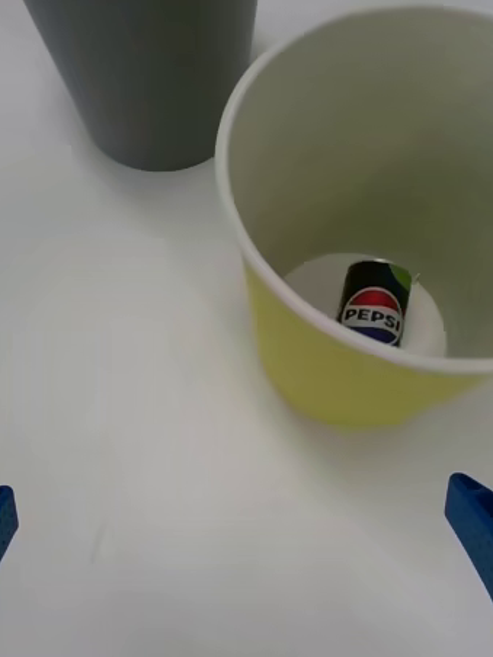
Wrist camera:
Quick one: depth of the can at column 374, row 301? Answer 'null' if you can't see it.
~40.5 centimetres.
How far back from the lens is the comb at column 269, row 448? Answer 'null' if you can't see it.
null
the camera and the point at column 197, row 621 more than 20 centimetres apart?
Yes.
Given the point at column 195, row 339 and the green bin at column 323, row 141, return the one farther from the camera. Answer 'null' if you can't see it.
The point at column 195, row 339.
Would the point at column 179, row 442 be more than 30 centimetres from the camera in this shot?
Yes.
